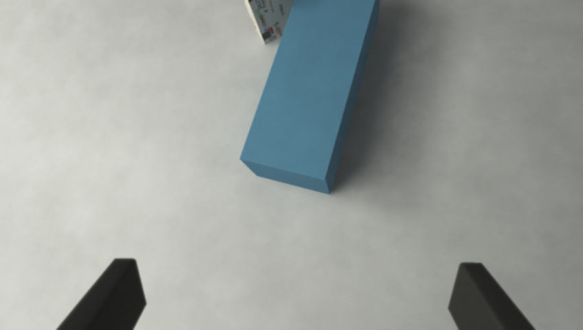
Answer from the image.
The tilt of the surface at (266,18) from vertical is 0 deg.
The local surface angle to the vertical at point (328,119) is 90 deg.
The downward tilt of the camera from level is 70 deg.
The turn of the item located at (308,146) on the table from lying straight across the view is 73 deg.
